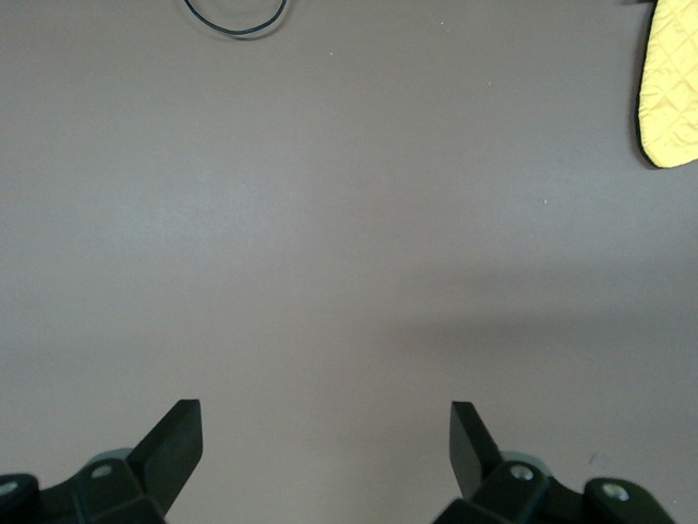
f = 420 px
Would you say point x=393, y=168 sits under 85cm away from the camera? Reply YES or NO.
YES
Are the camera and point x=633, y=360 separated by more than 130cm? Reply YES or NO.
NO
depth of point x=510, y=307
about 59cm
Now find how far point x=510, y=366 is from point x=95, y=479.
about 58cm
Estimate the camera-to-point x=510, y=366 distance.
about 60cm
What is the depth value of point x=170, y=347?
about 59cm
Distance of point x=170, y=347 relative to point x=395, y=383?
about 32cm
